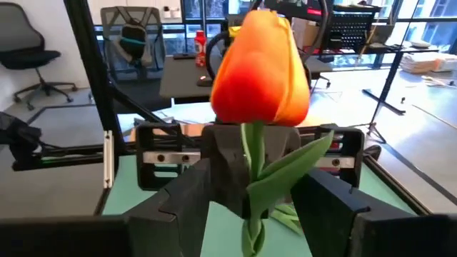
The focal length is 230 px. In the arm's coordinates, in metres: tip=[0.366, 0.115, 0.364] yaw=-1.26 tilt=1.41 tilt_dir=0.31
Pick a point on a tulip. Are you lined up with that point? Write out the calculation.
Tulip: at (260, 68)
Where the gripper would land if lowered straight down: (255, 167)
Gap right in the picture ≈ 0.000 m
Gap up in the picture ≈ 0.000 m
Picture right, in the arm's axes = (cos(yaw), sin(yaw)) = (cos(-1.26), sin(-1.26)) = (0.306, -0.952)
Picture up, in the arm's axes = (-sin(yaw), cos(yaw)) = (0.952, 0.306)
Move = gap right × picture right + gap up × picture up = 0.000 × (0.306, -0.952) + 0.000 × (0.952, 0.306) = (0.000, 0.000) m
Goal = tip + move = (0.366, 0.115) + (0.000, 0.000) = (0.366, 0.115) m
Length of the move = √(0.000² + 0.000²) = 0.000 m
Lined up (within 0.02 m)? 0.000 < 0.02, so yes
